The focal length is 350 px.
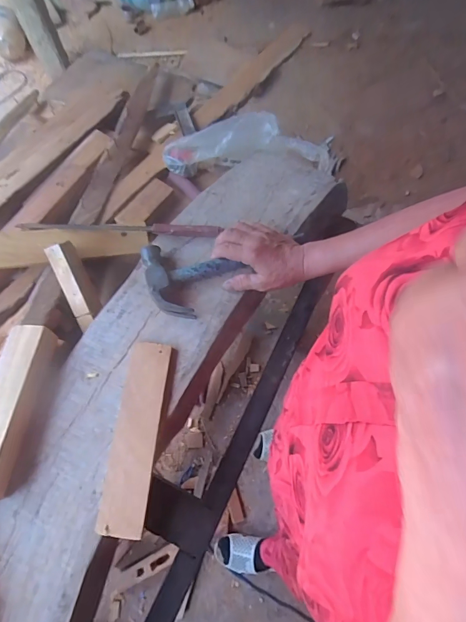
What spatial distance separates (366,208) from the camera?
5.299ft

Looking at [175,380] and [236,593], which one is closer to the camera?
[175,380]

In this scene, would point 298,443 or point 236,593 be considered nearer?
point 298,443

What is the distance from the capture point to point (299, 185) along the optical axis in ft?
1.912

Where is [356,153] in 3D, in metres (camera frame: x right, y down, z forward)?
(0.594, -0.757, 1.701)

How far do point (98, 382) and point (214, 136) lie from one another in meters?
0.439

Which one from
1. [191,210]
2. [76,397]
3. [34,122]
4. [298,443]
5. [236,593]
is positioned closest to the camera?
[298,443]

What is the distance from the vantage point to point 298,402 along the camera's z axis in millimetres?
289

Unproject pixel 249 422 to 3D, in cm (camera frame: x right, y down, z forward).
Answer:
(2.4, 16.2, 51.3)

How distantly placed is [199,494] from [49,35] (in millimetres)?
1969

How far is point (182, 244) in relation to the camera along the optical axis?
0.532 m

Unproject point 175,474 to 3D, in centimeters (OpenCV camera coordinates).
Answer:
(-18.2, 51.4, 111.5)

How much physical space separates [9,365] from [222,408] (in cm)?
83.2

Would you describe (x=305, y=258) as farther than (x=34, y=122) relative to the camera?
No

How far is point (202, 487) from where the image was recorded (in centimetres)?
109.2

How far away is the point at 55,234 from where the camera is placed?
525 millimetres

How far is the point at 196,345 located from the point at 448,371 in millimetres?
412

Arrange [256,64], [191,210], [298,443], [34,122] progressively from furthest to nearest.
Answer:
[256,64] → [34,122] → [191,210] → [298,443]

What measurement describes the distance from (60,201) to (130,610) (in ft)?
3.524

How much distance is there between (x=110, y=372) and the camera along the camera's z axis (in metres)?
0.456

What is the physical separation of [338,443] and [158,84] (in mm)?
787

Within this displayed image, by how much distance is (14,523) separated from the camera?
388 mm

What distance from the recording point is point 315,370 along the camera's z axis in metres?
0.278
